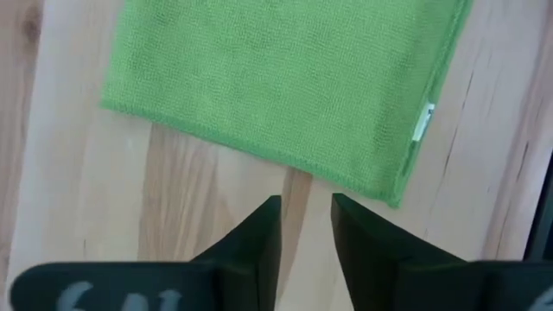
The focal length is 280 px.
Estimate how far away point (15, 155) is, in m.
0.188
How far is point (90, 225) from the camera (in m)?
0.186
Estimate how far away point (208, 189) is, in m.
0.178
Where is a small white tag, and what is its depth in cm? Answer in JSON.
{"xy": [427, 111], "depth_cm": 16.1}
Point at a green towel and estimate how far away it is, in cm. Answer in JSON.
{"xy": [298, 80], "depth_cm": 16.9}
